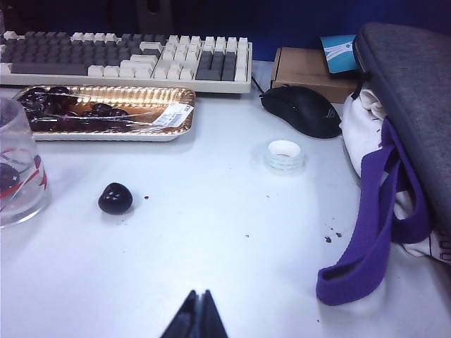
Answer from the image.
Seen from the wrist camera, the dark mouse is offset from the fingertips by ten centimetres to the right.
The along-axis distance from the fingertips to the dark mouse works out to thirty-three centimetres.
